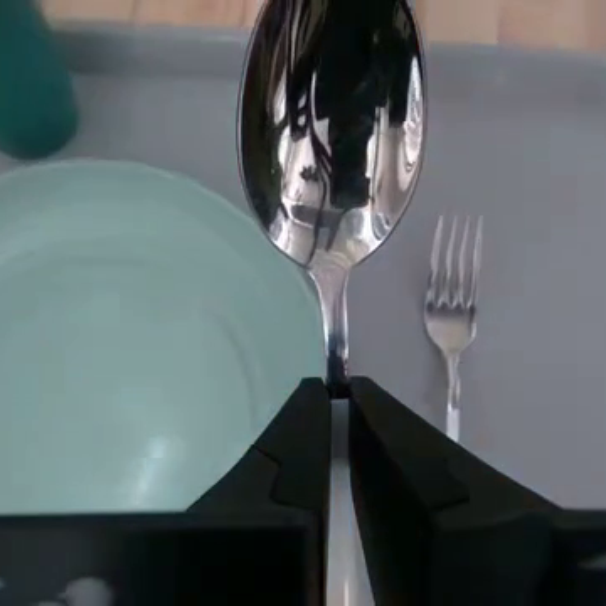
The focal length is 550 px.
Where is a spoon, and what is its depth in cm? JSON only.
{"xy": [332, 91], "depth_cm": 10.0}
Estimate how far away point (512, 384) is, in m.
0.26
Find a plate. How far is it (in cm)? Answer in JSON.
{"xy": [58, 352], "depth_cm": 27.1}
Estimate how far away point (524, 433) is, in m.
0.25
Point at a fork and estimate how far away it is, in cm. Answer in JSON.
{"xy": [455, 263], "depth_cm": 28.0}
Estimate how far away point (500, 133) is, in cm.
30.4
